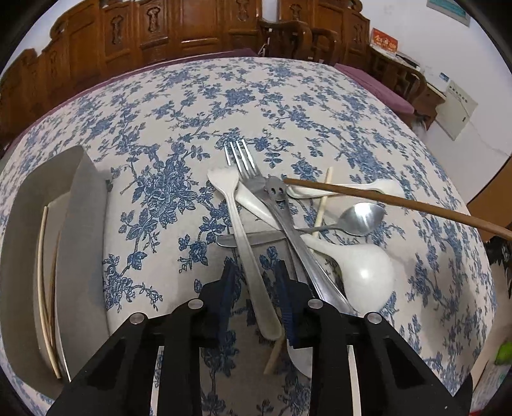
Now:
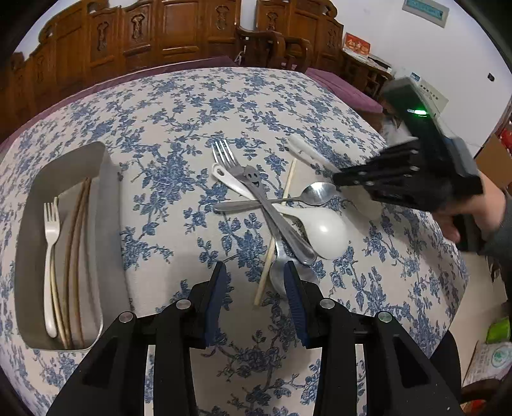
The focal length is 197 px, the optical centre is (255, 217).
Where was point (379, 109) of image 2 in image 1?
[410, 110]
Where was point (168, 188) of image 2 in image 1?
[162, 205]
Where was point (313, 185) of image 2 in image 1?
[356, 206]
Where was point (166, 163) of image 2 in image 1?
[164, 169]
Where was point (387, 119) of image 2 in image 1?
[417, 121]
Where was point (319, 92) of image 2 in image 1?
[352, 87]
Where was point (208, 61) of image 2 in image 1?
[229, 53]
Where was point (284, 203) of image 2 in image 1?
[316, 234]
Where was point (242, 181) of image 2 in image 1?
[262, 199]
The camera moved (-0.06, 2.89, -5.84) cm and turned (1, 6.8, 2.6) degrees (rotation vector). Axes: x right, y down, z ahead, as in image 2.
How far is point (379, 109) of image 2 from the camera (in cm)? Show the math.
Match in image 1: (410, 110)
Lens distortion: too large to triangulate
Estimated depth ≈ 85.0 cm
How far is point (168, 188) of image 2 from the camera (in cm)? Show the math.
Match in image 1: (162, 205)
Lens distortion: too large to triangulate
Estimated depth ≈ 20.4 cm
